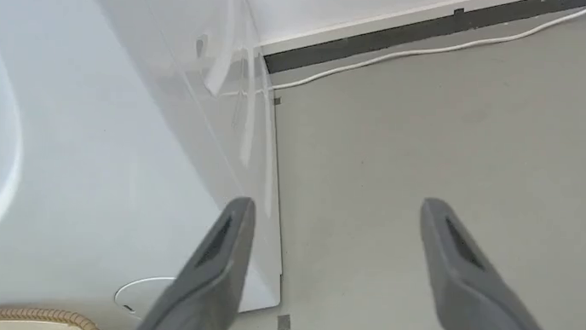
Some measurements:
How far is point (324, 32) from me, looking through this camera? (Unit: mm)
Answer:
836 mm, roughly.
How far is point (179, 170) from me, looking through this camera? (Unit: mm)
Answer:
320 mm, roughly.
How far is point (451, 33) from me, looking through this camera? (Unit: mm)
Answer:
827 mm, roughly.
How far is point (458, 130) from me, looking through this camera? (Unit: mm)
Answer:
668 mm, roughly.
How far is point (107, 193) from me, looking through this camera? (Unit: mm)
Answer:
334 mm, roughly.
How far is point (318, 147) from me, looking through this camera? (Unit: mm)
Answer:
718 mm, roughly.
